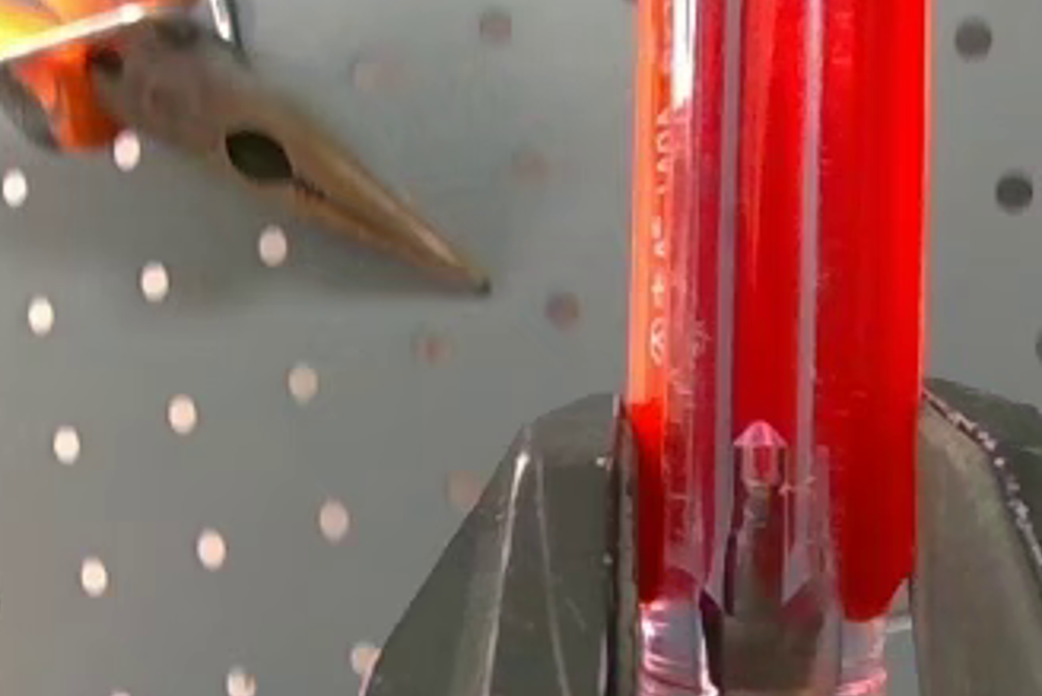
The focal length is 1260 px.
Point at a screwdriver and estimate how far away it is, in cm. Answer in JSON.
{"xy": [773, 398], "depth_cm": 9.7}
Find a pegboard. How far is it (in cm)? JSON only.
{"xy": [61, 468], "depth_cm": 22.1}
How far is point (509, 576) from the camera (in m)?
0.08
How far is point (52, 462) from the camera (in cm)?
22.1
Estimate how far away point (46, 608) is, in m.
0.22
